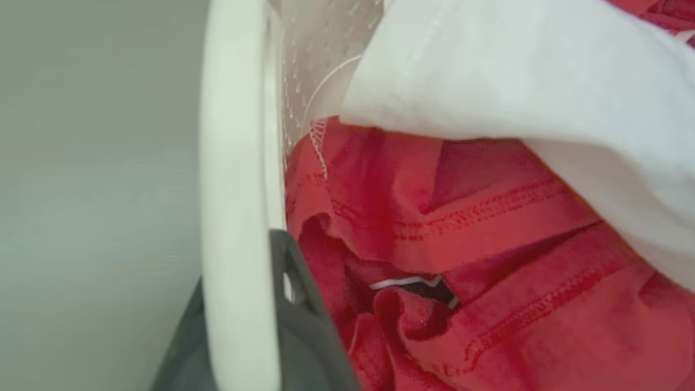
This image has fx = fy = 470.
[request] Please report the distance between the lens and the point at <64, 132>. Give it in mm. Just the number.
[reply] 320
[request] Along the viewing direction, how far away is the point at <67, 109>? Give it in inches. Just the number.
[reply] 12.7
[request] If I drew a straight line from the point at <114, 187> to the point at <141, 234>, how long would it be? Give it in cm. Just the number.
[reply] 4.1
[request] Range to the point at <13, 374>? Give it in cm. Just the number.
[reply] 29.4
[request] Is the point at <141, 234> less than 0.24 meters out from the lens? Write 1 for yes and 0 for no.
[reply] 0
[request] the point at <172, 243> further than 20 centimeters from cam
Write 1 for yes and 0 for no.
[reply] 1
